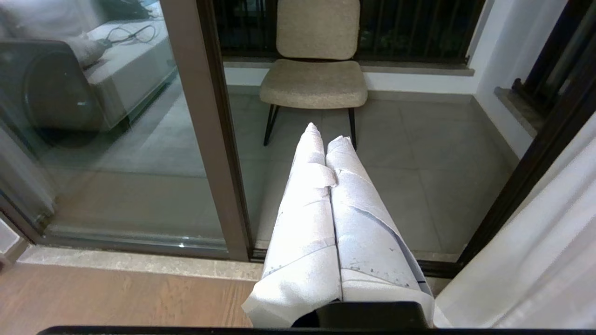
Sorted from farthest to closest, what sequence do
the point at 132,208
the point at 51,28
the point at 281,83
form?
1. the point at 281,83
2. the point at 132,208
3. the point at 51,28

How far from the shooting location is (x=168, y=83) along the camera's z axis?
2.589 feet

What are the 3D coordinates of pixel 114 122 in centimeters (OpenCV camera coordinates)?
(-55.3, -15.6, 91.1)

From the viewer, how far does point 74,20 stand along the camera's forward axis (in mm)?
709

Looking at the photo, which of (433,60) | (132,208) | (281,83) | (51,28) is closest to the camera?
(51,28)

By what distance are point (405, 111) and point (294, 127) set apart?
83.3cm

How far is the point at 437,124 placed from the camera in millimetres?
2123

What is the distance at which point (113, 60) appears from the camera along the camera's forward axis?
2.516 feet

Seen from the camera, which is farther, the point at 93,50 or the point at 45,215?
the point at 45,215

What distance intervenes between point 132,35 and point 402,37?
201.9 cm

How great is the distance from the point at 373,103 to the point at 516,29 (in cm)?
97.5

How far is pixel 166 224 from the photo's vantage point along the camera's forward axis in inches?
49.61

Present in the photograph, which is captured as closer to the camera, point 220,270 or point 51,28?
point 51,28

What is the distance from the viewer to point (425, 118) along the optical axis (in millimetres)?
2164

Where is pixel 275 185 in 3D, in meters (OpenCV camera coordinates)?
(-0.121, 0.066, 1.722)

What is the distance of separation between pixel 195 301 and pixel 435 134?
5.825ft

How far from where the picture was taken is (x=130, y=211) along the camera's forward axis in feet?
4.01

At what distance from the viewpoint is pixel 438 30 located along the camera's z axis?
2.16 meters

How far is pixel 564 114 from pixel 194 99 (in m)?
0.94

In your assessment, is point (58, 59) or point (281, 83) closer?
point (58, 59)

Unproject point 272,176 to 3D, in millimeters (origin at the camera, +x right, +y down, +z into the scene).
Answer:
(-144, 14, 1774)

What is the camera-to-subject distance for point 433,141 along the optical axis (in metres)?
2.00

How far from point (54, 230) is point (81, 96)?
83.5 centimetres
